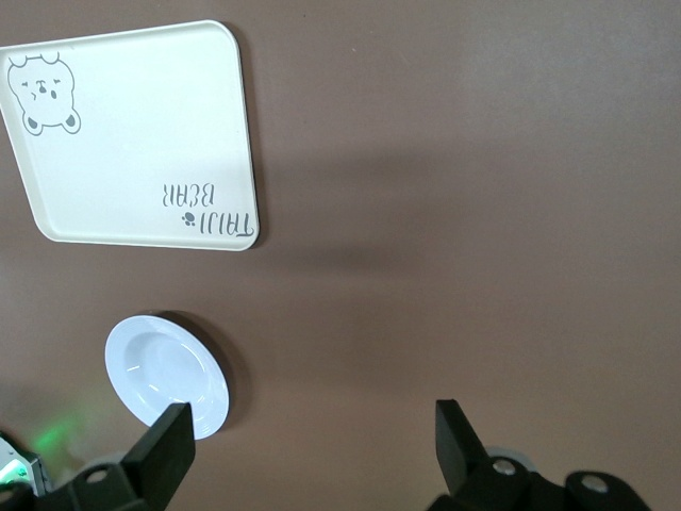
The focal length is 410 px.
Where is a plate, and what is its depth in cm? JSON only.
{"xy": [167, 375], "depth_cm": 64.4}
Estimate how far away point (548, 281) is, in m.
0.437
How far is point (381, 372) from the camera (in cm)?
53.7
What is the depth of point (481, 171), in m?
0.422
